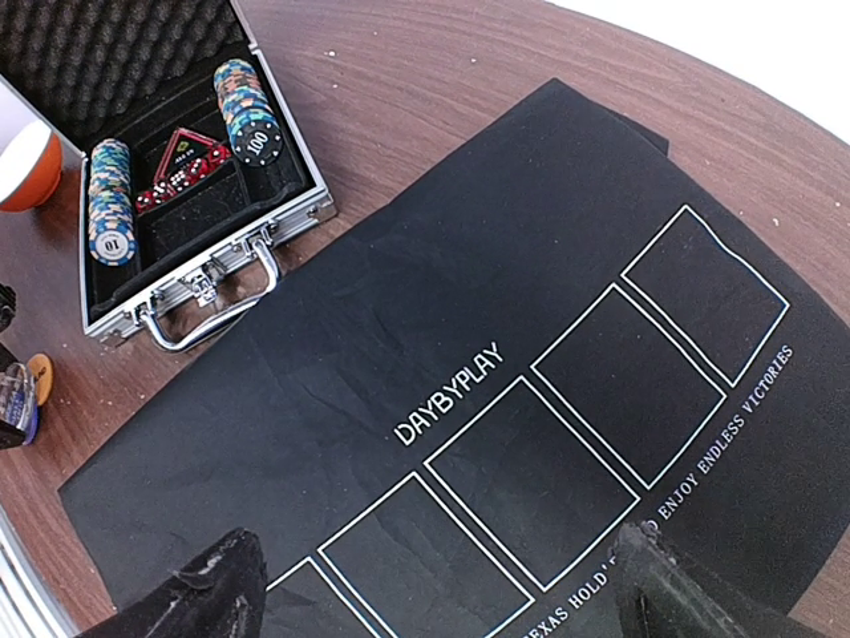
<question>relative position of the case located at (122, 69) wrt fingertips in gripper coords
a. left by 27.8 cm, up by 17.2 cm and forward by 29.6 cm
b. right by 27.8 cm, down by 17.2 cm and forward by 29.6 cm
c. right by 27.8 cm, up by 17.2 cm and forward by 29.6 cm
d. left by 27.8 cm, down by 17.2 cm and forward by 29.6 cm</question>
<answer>a.</answer>
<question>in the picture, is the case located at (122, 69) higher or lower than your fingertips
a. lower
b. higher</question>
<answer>b.</answer>
